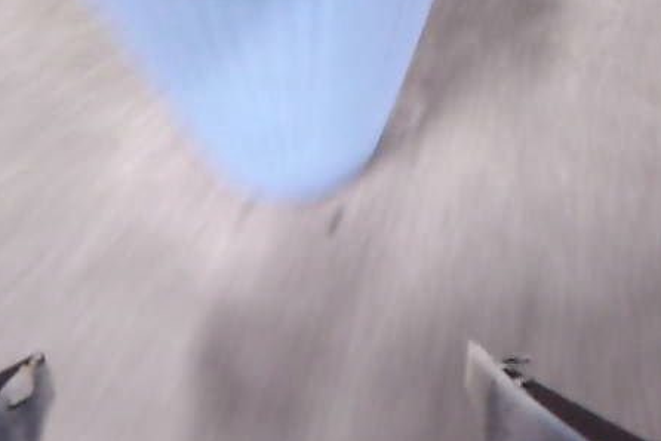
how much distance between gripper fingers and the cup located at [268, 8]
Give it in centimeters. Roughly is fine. 7
